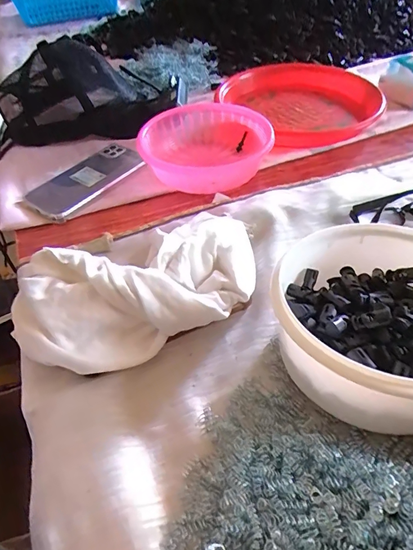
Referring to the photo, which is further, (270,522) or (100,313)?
(100,313)

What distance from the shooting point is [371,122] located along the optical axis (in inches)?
23.07

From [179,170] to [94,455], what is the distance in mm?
347

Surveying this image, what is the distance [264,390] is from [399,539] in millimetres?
123

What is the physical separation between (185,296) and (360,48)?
0.752 meters

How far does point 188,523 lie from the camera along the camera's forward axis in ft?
0.825

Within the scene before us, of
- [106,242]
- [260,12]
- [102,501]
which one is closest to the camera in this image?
[102,501]

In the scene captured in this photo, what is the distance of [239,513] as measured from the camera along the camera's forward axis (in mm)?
244

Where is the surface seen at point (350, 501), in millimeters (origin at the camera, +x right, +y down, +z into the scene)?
(86, 136, 237)

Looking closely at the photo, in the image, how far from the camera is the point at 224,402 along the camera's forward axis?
30.8 cm

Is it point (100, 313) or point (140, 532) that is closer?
point (140, 532)

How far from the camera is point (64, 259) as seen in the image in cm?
35.7

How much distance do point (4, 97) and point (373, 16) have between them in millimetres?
789

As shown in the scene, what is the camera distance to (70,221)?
504 mm

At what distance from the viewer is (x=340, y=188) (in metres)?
0.479

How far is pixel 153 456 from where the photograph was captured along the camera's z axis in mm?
287

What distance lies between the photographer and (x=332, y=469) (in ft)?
0.837

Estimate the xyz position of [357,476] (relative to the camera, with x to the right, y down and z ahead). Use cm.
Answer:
(9.4, 12.5, 24.6)

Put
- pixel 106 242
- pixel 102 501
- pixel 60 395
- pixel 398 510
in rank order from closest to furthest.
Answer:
pixel 398 510 < pixel 102 501 < pixel 60 395 < pixel 106 242

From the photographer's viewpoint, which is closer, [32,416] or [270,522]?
[270,522]

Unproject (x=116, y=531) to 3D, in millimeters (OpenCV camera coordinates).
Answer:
(-55, 158, 245)

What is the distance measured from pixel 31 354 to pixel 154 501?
160 millimetres
